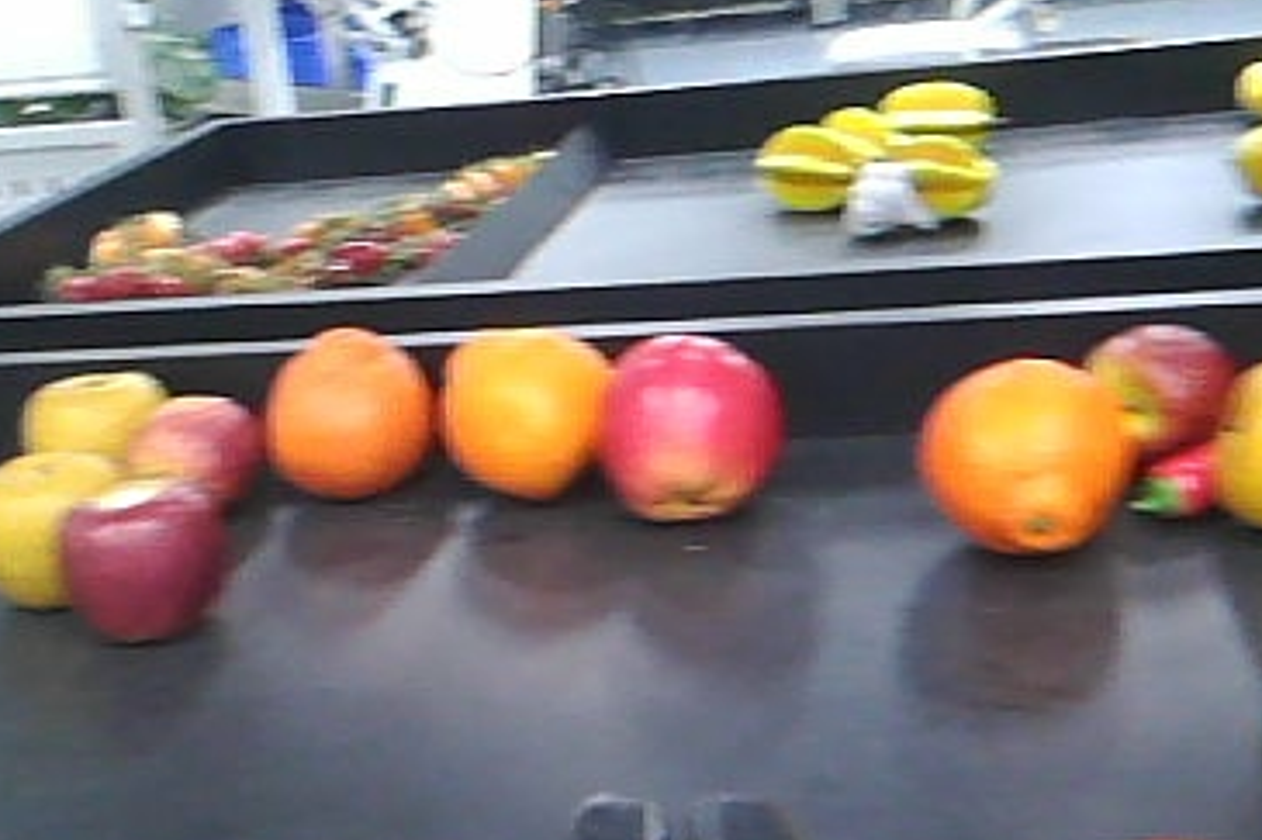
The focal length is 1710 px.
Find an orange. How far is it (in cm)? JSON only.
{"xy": [1021, 440], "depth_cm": 78.2}
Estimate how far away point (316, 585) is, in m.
0.882
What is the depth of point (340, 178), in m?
1.882
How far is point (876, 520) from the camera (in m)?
0.881
